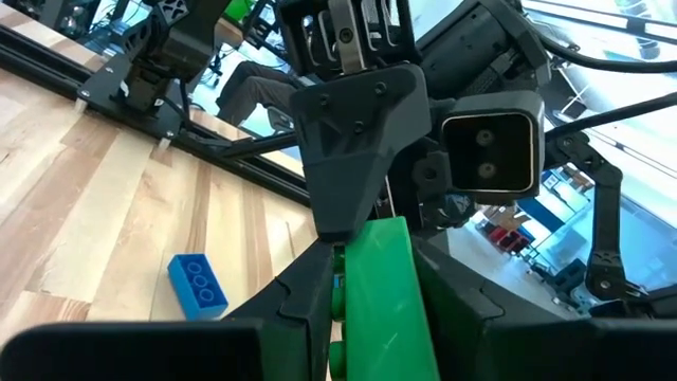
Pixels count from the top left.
**Is pixel 343,151 nearer to the camera than pixel 195,305, or the other way round?**
Pixel 343,151, by the look of it.

**What depth does the camera see pixel 383,91 at in cm?**
That's 14.1 cm.

**In this picture, how far from the camera is pixel 98,225 in cm?**
Roughly 32.7 cm.

**Which is further off, pixel 150,131 or pixel 252,151?**
Pixel 252,151 sits farther back.

**Work out how far pixel 196,120 is from the camera's viewpoint. In cm, please.**
60.7 cm.

**Between pixel 252,151 and pixel 150,131, how far is it in cm?**
Close to 14.8 cm.

